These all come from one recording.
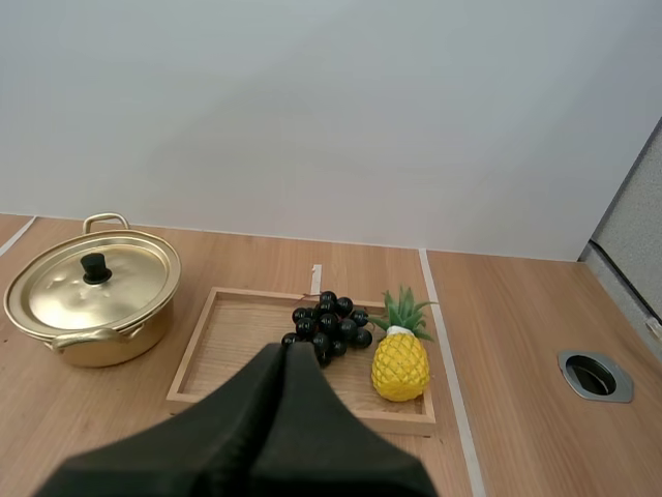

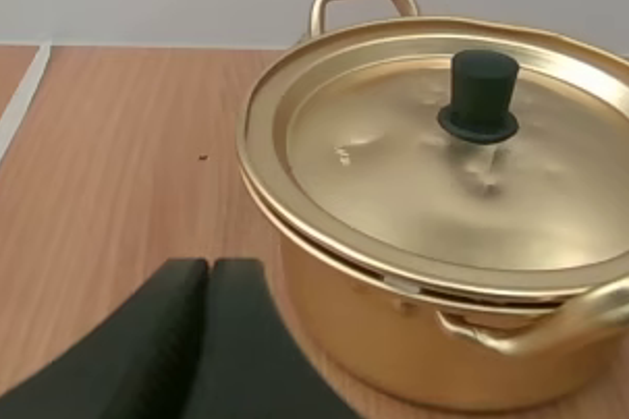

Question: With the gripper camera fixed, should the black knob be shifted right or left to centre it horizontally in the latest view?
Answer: left

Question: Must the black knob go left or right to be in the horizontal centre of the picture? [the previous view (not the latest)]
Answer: right

